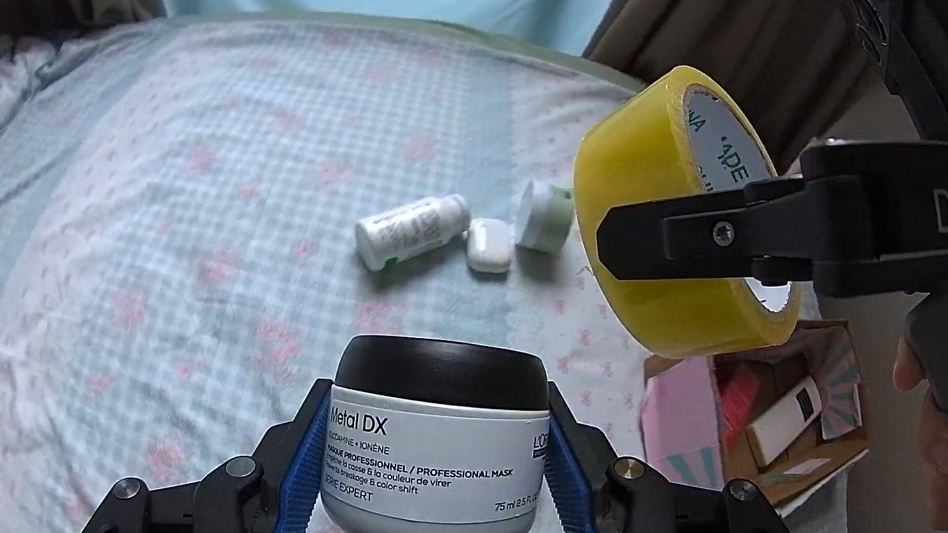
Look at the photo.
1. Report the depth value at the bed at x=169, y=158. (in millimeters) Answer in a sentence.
The distance between the lens and the bed at x=169, y=158 is 408 mm.
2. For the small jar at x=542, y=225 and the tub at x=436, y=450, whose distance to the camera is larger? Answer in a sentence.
Of the pair the small jar at x=542, y=225 and the tub at x=436, y=450, the one farther out is the small jar.
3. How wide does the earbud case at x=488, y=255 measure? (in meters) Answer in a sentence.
A gripper closing on the earbud case at x=488, y=255 needs an opening of about 0.046 m.
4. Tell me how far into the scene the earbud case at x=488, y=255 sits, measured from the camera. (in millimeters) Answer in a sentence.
The earbud case at x=488, y=255 sits 396 mm from the camera.
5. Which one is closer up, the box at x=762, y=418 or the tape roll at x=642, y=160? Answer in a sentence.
Between the box at x=762, y=418 and the tape roll at x=642, y=160, the one that comes first in depth is the tape roll.
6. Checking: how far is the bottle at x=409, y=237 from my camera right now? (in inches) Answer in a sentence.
The camera is separated from the bottle at x=409, y=237 by 14.5 in.
